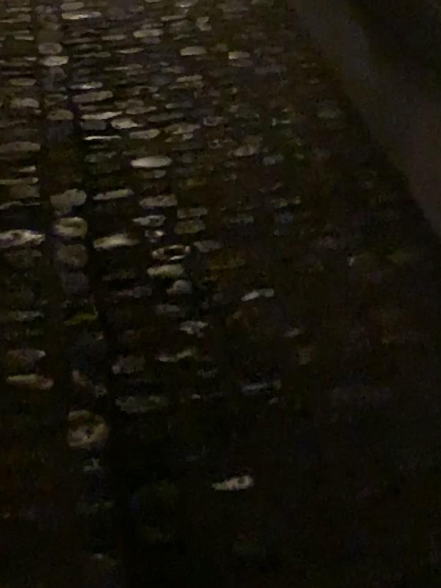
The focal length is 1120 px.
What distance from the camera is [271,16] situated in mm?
3924

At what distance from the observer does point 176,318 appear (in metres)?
2.32

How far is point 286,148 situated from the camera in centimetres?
297

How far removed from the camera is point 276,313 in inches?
91.1

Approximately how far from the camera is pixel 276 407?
6.74 ft

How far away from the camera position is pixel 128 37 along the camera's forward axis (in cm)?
379

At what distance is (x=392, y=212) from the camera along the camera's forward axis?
8.66ft

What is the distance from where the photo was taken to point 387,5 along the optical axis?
2744 mm

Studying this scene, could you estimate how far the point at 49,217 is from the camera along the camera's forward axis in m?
2.70

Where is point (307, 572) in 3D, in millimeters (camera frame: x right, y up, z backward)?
(130, -412, -1731)
